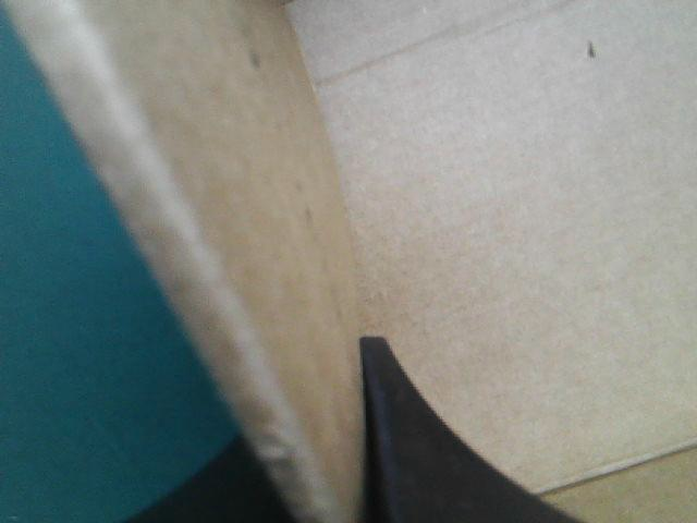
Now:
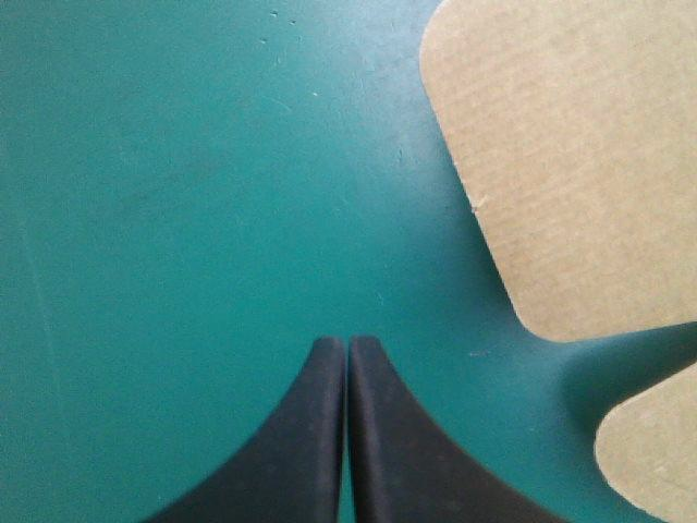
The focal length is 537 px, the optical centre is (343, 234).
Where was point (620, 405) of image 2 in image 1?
out of view
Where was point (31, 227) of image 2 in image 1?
out of view
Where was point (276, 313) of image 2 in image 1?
out of view
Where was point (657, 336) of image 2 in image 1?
out of view
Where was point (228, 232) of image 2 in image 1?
out of view
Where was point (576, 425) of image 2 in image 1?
out of view
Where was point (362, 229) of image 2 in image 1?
out of view
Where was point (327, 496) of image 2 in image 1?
on the gripper
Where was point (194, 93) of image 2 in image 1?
out of view
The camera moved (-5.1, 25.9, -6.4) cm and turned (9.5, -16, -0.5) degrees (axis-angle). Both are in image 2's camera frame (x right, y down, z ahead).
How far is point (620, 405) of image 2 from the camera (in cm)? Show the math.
Same point in image 1: out of view, so can't triangulate
Estimated depth ~ 23.3 cm
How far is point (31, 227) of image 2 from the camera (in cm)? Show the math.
Same point in image 1: out of view, so can't triangulate
Estimated depth ~ 29.4 cm
